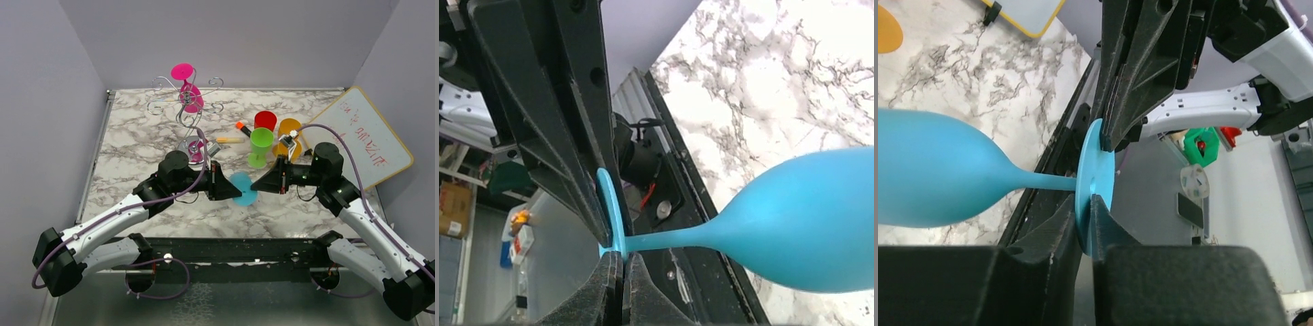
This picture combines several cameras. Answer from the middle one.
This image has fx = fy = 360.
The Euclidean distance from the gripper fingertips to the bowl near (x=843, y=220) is 9.9cm.
